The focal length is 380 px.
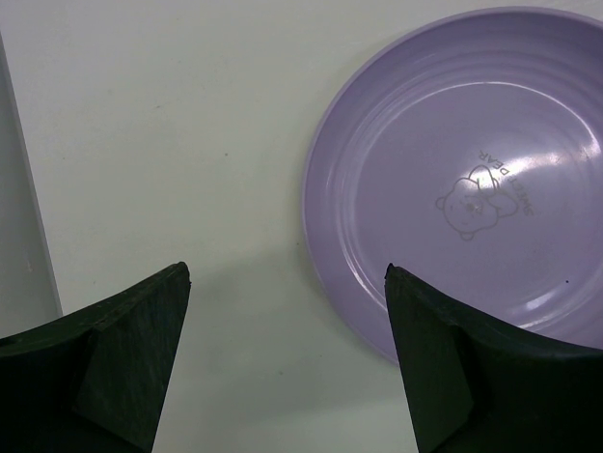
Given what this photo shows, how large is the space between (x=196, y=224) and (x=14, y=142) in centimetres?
23.7

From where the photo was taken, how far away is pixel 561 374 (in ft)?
0.160

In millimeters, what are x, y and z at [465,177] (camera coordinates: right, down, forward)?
(93, -28, 213)

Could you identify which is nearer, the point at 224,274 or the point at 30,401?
the point at 30,401

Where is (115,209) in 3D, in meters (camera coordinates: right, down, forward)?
(-0.141, -0.013, 0.285)

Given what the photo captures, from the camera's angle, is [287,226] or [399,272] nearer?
[399,272]

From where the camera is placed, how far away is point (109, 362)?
0.290 feet

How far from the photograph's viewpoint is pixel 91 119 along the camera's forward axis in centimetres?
29.2

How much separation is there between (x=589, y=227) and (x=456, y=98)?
0.099 meters

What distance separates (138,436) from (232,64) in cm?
22.9

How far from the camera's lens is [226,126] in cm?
26.0

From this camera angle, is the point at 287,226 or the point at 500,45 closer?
the point at 500,45

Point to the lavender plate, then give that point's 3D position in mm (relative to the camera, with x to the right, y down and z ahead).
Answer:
(464,179), at (93, -27, 214)

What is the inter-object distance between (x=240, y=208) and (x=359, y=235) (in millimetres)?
83

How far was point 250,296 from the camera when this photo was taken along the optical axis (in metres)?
0.255

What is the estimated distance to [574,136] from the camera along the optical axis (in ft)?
0.649

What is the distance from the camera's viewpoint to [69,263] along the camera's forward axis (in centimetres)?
29.8

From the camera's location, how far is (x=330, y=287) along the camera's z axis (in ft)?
0.741
